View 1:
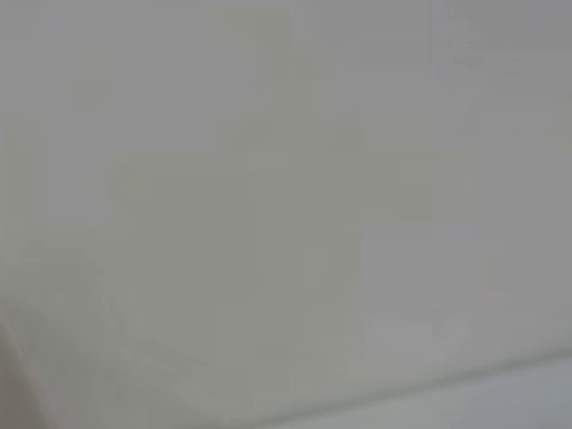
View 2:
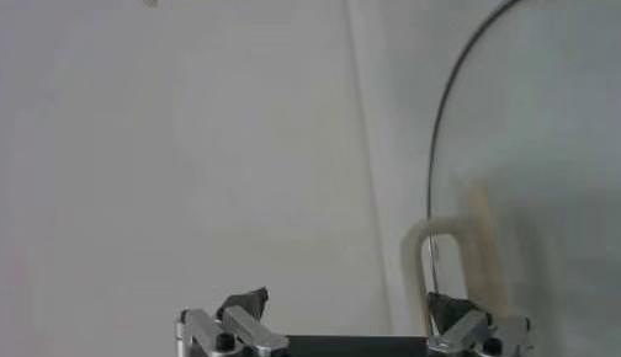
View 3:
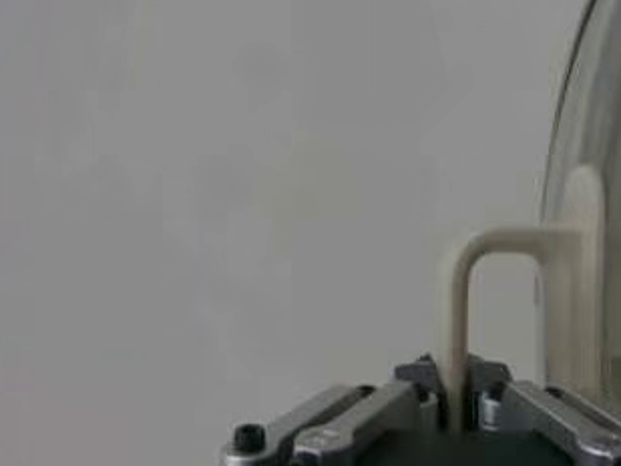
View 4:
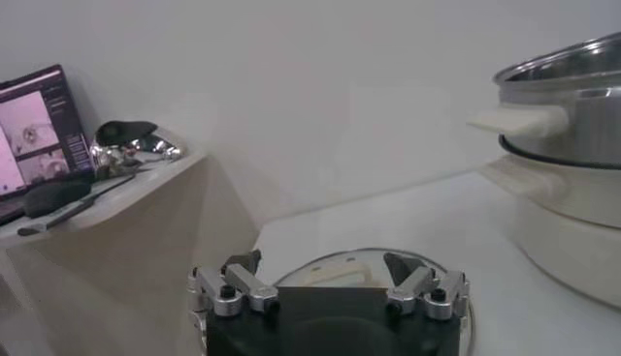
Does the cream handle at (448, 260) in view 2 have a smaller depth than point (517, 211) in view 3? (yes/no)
yes
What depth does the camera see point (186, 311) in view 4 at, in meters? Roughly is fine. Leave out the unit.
0.86
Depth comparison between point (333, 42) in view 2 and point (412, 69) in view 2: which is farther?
point (333, 42) in view 2
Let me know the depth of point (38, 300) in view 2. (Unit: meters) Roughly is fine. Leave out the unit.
0.54
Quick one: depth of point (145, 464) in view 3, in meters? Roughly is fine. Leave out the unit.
0.55
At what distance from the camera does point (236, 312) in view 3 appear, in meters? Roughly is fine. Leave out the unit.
0.55
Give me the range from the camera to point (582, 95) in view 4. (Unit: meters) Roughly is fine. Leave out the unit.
0.24
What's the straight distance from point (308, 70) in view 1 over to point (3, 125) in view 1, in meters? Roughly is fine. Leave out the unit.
0.28
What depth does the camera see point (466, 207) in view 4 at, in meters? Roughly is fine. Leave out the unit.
0.55
